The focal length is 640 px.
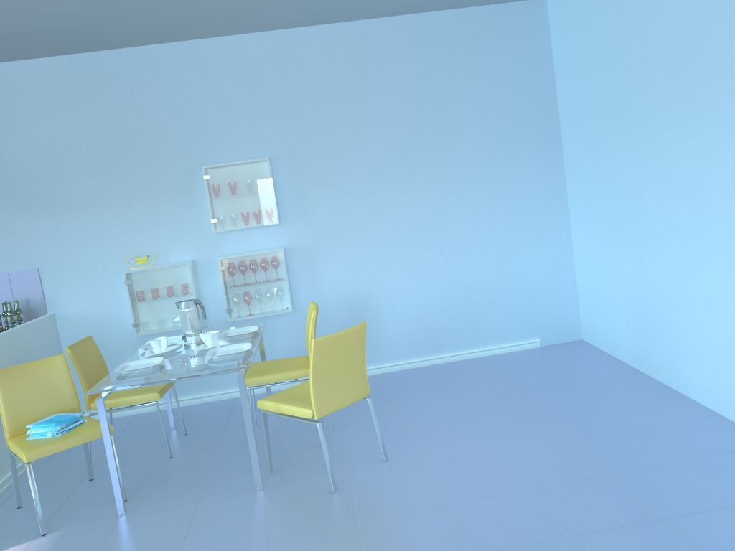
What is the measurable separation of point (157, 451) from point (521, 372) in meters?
2.32

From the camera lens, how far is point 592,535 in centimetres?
221

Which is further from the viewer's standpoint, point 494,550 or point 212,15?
point 212,15

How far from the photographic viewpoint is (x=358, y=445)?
10.9 ft

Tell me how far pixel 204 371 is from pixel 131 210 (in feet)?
6.37

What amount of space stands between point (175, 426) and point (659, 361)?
9.69 ft

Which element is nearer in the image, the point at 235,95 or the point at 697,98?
the point at 697,98

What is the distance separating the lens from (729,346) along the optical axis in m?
2.92

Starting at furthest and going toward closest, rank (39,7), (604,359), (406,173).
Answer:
1. (406,173)
2. (604,359)
3. (39,7)

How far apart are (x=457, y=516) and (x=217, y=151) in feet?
9.79

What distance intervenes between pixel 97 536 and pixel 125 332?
196 centimetres

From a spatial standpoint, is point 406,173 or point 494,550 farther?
point 406,173

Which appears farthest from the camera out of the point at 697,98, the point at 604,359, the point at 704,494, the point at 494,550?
the point at 604,359

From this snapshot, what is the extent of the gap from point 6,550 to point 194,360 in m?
1.11

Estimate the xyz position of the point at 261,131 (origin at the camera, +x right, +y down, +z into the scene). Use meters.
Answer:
(-0.74, -1.00, 4.43)

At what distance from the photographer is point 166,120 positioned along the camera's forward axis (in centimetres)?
436

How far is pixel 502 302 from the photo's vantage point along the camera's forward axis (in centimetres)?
472

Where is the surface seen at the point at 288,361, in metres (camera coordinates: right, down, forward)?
(-0.48, 0.52, 3.81)

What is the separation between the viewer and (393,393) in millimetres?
4145

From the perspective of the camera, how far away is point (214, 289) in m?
4.50

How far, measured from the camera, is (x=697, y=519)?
221 cm

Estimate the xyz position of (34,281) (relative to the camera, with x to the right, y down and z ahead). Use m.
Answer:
(-2.28, 0.04, 4.36)

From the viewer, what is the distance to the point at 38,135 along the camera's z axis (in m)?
4.28
